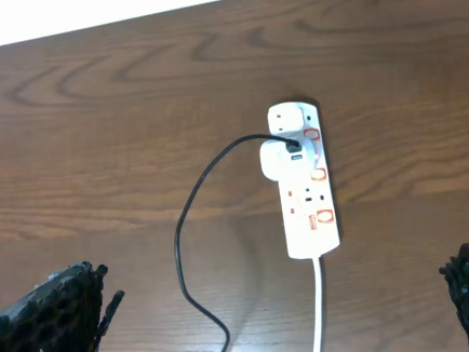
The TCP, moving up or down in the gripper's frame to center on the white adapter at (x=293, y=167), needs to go 0.120 m down.
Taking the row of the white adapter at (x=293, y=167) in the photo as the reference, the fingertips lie below it.
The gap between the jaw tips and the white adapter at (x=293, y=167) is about 0.337 m.
